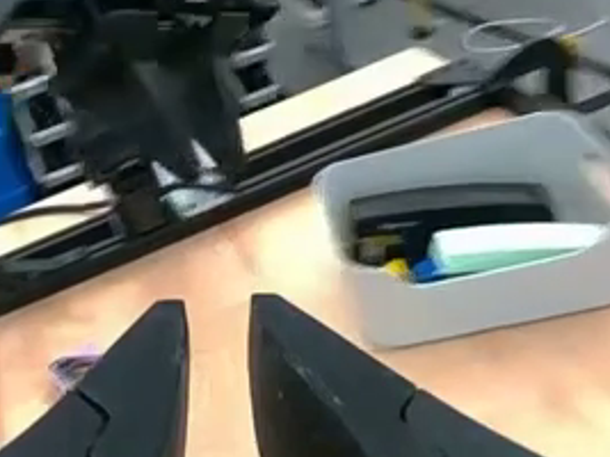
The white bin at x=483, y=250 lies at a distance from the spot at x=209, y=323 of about 8.6 in.
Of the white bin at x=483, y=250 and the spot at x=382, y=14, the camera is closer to the white bin at x=483, y=250.
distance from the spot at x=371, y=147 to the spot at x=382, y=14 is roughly 104.2 in
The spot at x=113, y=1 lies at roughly 12.2 in from the camera.
